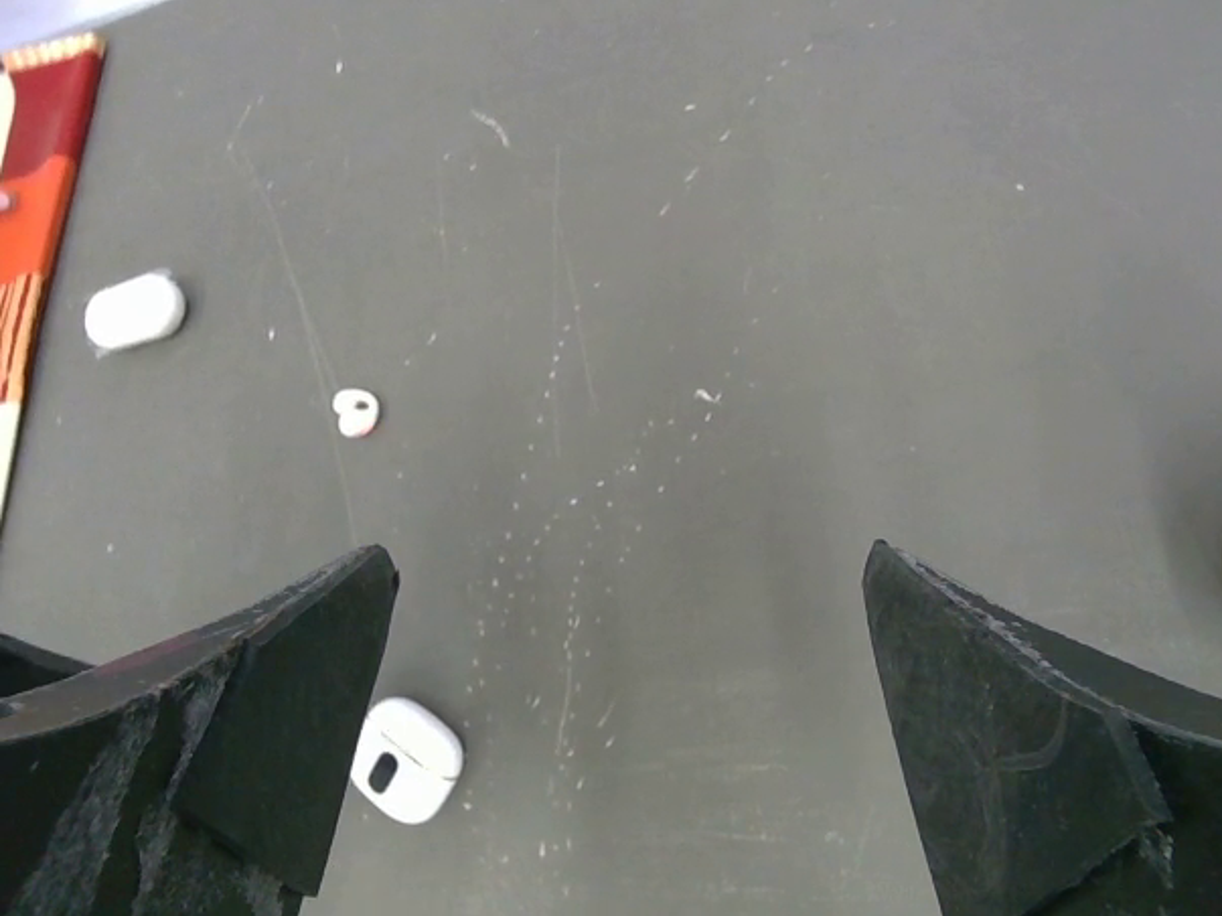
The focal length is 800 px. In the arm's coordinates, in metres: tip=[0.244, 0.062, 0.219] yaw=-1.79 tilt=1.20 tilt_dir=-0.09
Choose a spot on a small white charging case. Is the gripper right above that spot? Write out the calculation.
Small white charging case: pixel (408, 765)
Going straight down, the gripper lands at: (783, 639)
Error right in the image ≈ -0.167 m
Error up in the image ≈ -0.052 m
Image right, in the arm's axes = (cos(yaw), sin(yaw)) = (cos(-1.79), sin(-1.79)) = (-0.217, -0.976)
Image up, in the arm's axes = (-sin(yaw), cos(yaw)) = (0.976, -0.217)
Move = error right · image right + error up · image up = -0.167 · (-0.217, -0.976) + (-0.052) · (0.976, -0.217) = (-0.015, 0.174) m
New position = tip + move = (0.244, 0.062) + (-0.015, 0.174) = (0.229, 0.236) m
Length of the move = √((-0.015)² + 0.174²) = 0.175 m
Lined up (within 0.02 m)? 0.175 ≥ 0.02, so no
